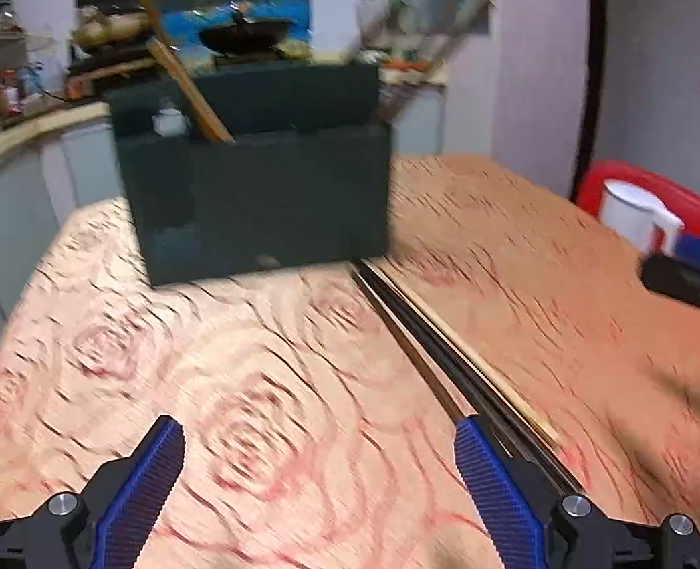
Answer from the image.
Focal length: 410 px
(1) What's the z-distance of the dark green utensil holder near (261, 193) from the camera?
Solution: 0.295 meters
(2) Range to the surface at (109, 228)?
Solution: 0.428 meters
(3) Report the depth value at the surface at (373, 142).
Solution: 0.295 meters
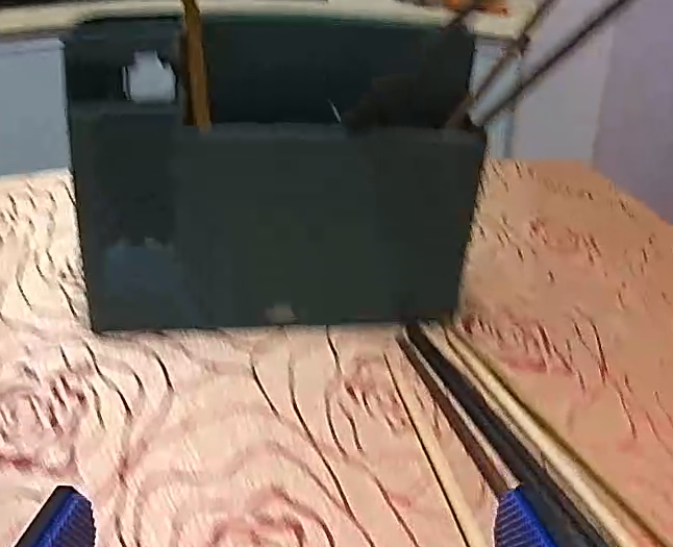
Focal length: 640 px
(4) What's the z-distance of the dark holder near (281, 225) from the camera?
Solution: 0.320 meters
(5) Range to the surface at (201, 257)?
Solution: 0.321 meters
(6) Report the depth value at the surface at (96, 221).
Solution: 0.300 meters
